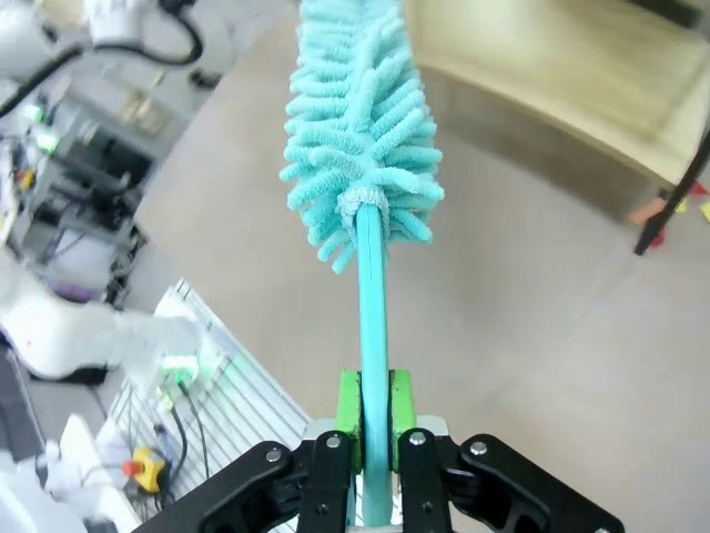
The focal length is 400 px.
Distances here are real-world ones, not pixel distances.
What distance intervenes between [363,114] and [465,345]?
0.343 m

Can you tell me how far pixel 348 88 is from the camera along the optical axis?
165 millimetres

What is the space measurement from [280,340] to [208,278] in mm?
206

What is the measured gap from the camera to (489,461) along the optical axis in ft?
0.300

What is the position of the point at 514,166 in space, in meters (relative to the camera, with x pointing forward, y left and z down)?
(0.451, -0.210, -0.136)

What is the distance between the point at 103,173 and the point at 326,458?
248.7 centimetres

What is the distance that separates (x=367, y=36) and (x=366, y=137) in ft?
0.198

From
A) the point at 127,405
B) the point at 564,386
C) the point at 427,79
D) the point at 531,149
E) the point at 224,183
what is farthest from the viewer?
the point at 127,405

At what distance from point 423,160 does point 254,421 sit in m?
0.635

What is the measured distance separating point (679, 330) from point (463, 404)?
0.851 ft

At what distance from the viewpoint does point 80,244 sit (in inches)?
81.70

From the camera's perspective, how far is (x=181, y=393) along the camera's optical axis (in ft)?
2.466

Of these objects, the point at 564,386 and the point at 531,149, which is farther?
the point at 531,149

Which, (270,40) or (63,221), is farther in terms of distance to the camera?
(63,221)

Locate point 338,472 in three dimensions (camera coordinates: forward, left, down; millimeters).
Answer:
(88, 1, 46)

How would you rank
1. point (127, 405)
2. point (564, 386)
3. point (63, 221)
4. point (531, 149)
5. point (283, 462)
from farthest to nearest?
point (63, 221)
point (127, 405)
point (531, 149)
point (564, 386)
point (283, 462)

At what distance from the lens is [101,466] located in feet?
2.333

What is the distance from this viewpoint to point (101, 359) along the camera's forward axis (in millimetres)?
577

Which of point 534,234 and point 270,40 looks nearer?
point 534,234

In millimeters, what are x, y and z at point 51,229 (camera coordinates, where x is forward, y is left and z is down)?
(1888, 1661, -276)

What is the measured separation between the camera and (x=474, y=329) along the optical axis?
1.443 feet

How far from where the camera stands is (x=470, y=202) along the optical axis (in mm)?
472

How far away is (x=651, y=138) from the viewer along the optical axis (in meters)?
0.234
